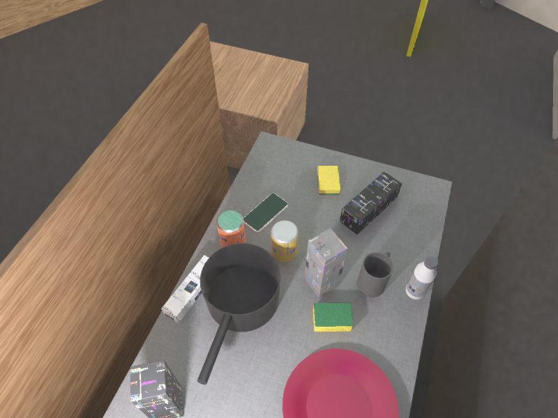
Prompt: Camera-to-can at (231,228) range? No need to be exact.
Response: 1.21 m

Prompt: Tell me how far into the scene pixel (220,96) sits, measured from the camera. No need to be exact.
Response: 2.21 m

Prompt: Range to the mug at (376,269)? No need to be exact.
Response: 1.23 m

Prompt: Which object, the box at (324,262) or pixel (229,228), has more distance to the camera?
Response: pixel (229,228)

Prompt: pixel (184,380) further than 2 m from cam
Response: no

